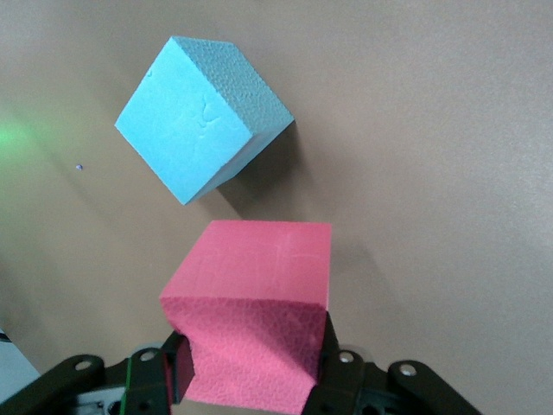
Tell me the distance from the camera to the red block located at <251, 321>.
12.1 cm
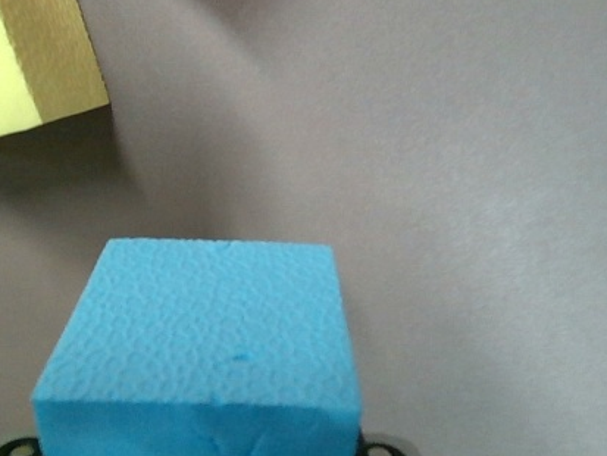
Tell me the distance from the camera to the blue block located at <200, 412>.
10.0 cm
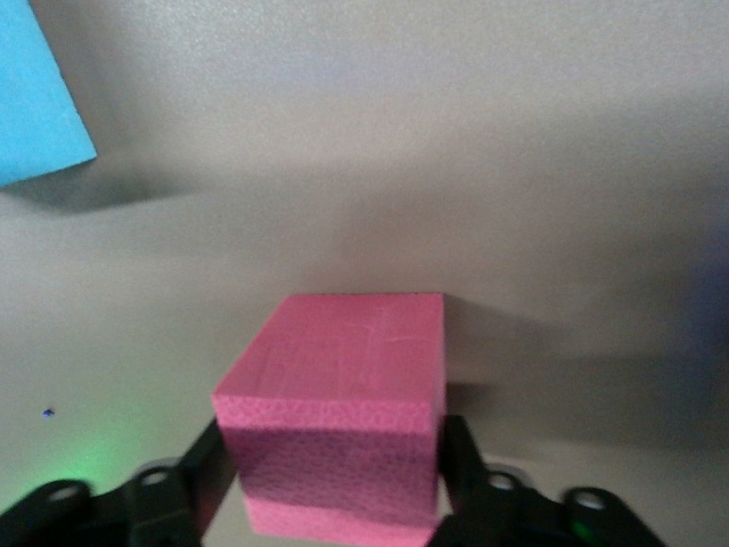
Tell me the distance from the camera to the surface at <640, 435>.
16.9 cm
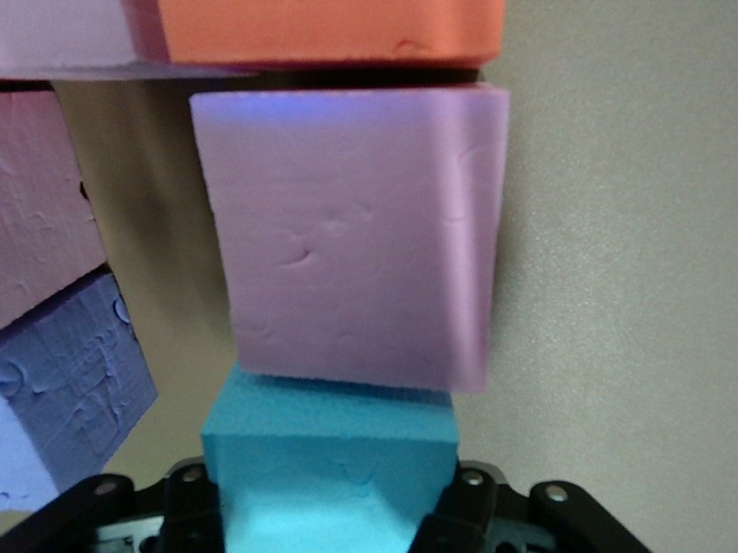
Tell me the distance from the camera to the purple block located at <65, 391>.
14.8 cm
